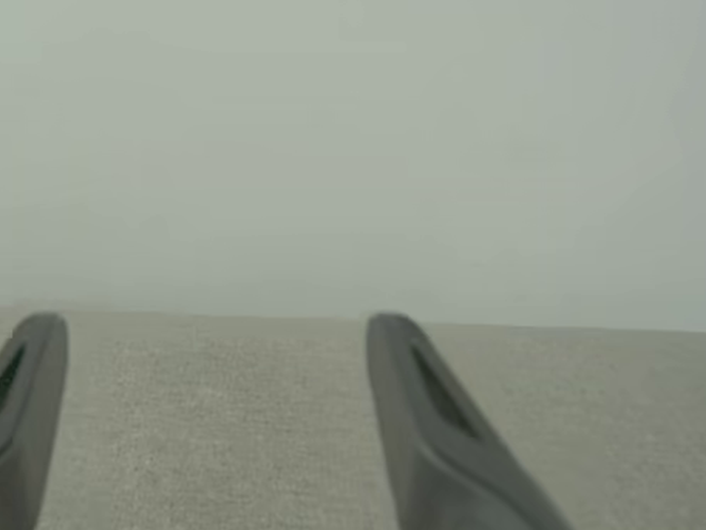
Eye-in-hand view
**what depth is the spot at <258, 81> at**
Looks like 60.7 centimeters.

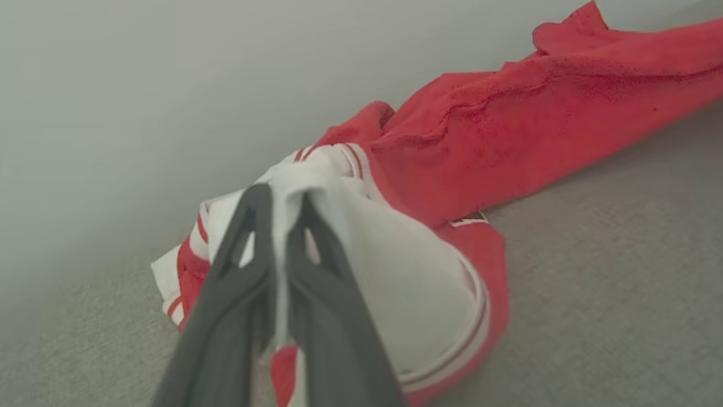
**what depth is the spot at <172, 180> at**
Looks like 46.5 centimeters.

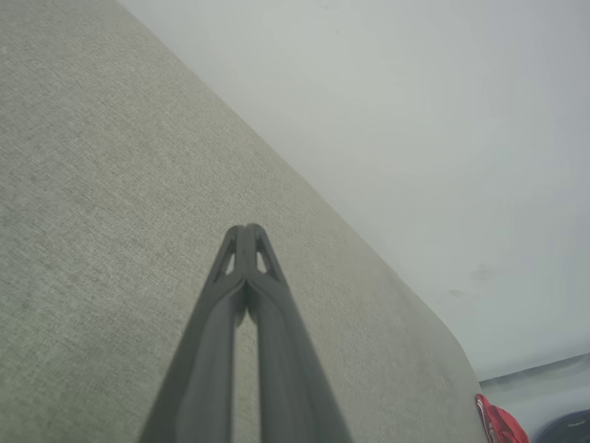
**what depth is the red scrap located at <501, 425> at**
Looks like 50.2 centimeters.

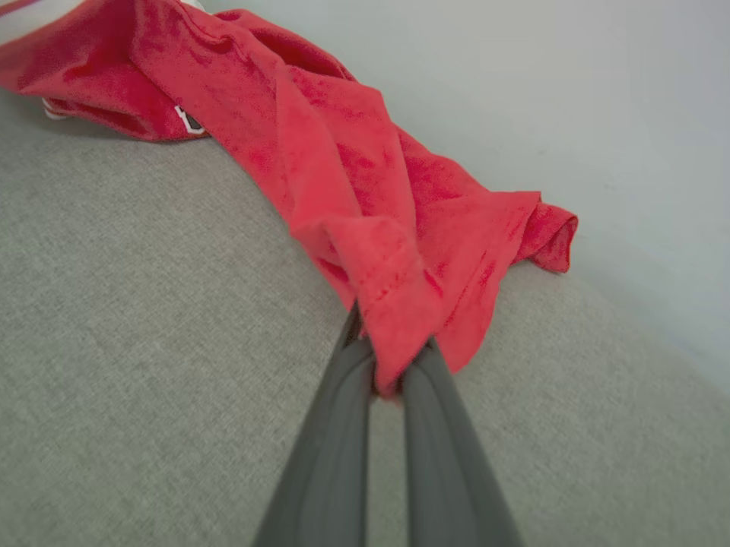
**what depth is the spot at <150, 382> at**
Looks like 15.7 centimeters.

